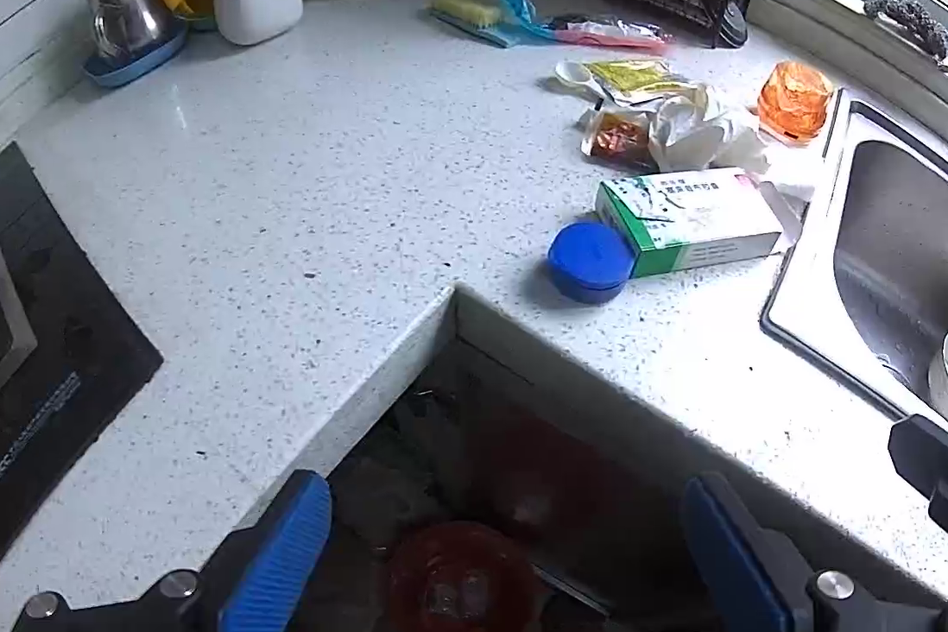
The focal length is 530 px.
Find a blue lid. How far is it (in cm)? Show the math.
Pixel: (588, 262)
Opposite edges: (555, 237), (623, 288)
Apparent span = sqrt((623 - 555)^2 + (288 - 237)^2) = 85 px
Real span: about 4.5 cm
Distance from the camera = focal length * real span / apparent span = 530 * 4.5 / 85 = 28.1 cm
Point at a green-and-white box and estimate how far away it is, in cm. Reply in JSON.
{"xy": [694, 224], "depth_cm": 28.6}
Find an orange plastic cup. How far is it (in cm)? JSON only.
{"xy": [795, 98], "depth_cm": 35.2}
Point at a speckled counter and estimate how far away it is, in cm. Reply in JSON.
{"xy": [340, 167], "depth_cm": 33.1}
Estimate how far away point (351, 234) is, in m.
0.299
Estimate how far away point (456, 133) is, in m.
0.354
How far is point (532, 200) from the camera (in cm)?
32.1
